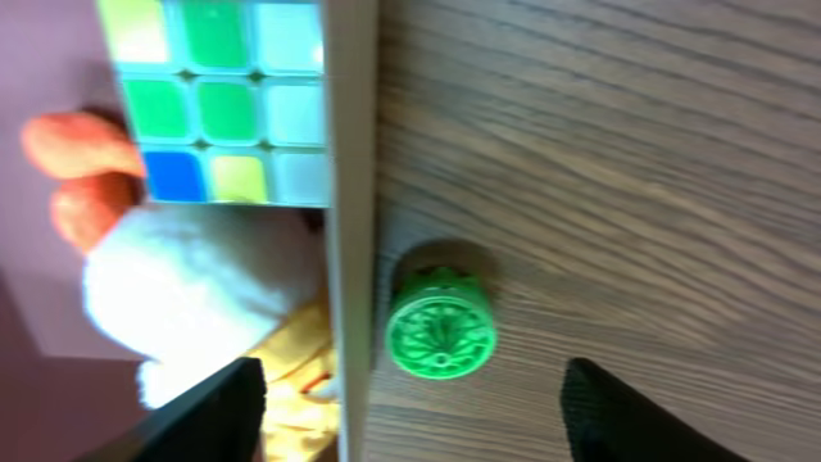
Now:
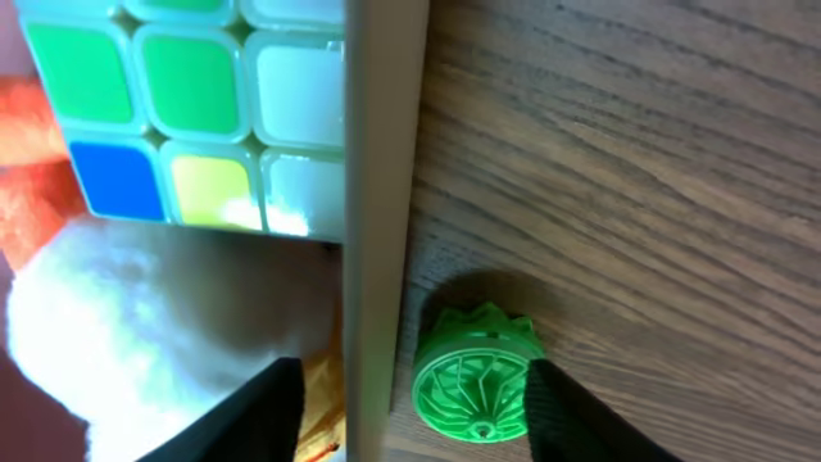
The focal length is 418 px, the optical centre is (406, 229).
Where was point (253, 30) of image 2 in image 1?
[264, 76]
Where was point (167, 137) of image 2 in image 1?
[209, 144]
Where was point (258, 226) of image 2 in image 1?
[268, 200]
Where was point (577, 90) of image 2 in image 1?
[486, 100]
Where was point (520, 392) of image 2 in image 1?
[468, 329]
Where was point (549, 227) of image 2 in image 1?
[480, 202]
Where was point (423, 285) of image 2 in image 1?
[391, 256]
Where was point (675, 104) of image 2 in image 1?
[555, 106]
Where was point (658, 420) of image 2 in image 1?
[587, 355]
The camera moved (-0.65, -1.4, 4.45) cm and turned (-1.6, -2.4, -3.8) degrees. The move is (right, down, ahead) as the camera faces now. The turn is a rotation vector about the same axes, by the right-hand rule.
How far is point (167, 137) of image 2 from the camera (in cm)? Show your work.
Match in image 1: (209, 144)
Lens distortion: small
Corrected for the turn = (209, 144) rotated by (1.6, 2.4, 3.8) degrees = (235, 121)
Shift in x = 235 - 167 = 68 px
Pixels from centre = 235 - 406 = -171 px
Depth = (focal length * move right - pixels from centre * move ahead) / shift = (418 * (-0.65) - (-171) * 4.45) / 68 = (-271.7 - (-760.95)) / 68 = 489.25 / 68 = 7.2 cm
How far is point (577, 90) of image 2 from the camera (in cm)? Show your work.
Match in image 1: (486, 100)
Lens distortion: small
Corrected for the turn = (486, 100) rotated by (1.6, 2.4, 3.8) degrees = (514, 92)
Shift in x = 514 - 577 = -63 px
Pixels from centre = 514 - 406 = 108 px
Depth = (focal length * move right - pixels from centre * move ahead) / shift = (418 * (-0.65) - 108 * 4.45) / (-63) = (-271.7 - 480.6) / (-63) = -752.3 / (-63) = 11.9 cm
